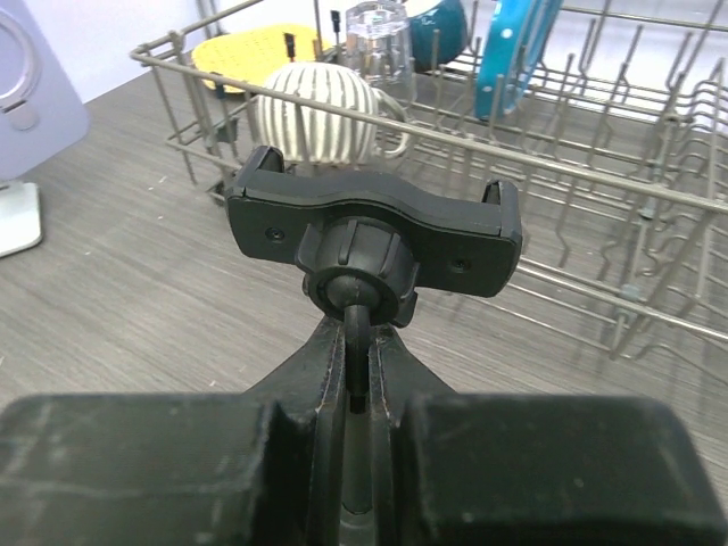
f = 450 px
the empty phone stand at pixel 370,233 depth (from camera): 11.1 centimetres
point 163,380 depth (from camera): 31.8 centimetres
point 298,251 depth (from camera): 11.7 centimetres
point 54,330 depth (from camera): 35.2 centimetres
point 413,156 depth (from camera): 49.1 centimetres
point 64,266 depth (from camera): 40.0 centimetres
